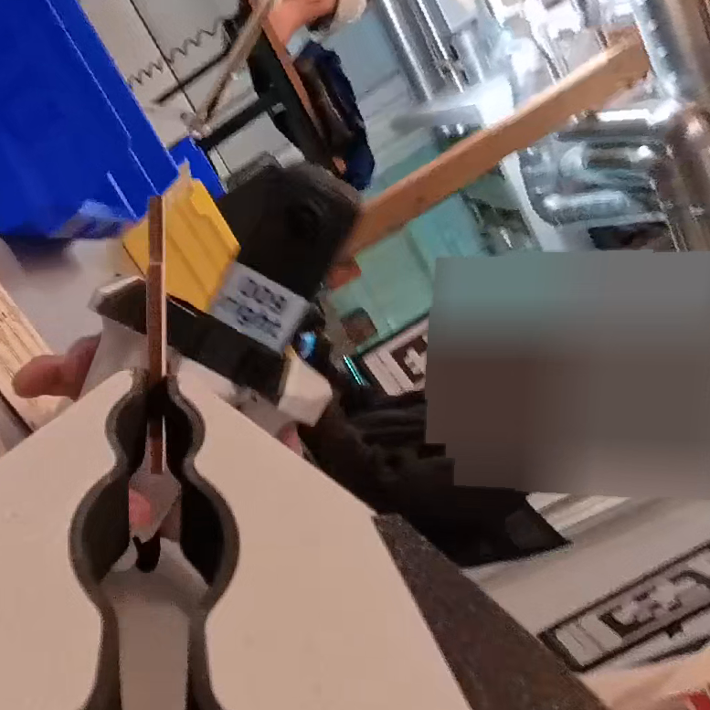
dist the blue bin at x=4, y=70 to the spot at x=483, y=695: 45.0cm.
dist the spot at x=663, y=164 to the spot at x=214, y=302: 394.3cm.
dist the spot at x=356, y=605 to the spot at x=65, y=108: 41.3cm.
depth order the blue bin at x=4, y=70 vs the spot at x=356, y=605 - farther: The blue bin at x=4, y=70.
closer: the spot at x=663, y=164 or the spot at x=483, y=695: The spot at x=483, y=695.
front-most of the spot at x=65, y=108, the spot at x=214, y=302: The spot at x=214, y=302.
